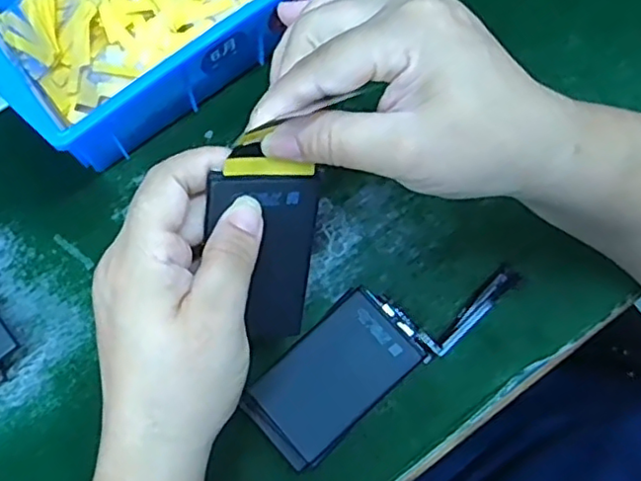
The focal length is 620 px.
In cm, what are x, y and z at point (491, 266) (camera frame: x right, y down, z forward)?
(9.0, 1.4, 34.1)

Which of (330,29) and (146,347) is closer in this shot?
(146,347)

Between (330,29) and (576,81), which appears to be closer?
(330,29)

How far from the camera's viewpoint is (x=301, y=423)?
0.990 feet

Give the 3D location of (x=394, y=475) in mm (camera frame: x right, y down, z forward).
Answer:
(36, 116, 310)

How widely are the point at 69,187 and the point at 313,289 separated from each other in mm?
150

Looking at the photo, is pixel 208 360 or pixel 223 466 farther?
pixel 223 466

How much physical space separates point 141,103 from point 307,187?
11.7cm

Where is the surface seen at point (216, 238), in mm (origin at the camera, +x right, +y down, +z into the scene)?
(-40, -1, 236)

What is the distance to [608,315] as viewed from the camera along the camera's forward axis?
0.342 meters

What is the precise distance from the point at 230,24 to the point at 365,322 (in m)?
0.169

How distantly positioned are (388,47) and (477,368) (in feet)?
0.605

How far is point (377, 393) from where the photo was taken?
0.309m

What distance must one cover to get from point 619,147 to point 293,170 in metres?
0.121

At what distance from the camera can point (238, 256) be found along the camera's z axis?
0.759 feet

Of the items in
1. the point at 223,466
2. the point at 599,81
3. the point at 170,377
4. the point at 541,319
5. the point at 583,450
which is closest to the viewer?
the point at 170,377

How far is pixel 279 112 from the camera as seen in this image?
0.753 ft

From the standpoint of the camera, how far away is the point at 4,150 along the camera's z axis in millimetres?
346

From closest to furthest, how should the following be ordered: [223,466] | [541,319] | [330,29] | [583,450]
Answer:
[330,29], [583,450], [223,466], [541,319]

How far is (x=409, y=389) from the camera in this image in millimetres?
323

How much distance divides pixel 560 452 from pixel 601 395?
0.268 meters

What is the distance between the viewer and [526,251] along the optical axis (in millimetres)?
344

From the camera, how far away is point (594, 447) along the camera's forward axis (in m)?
0.273
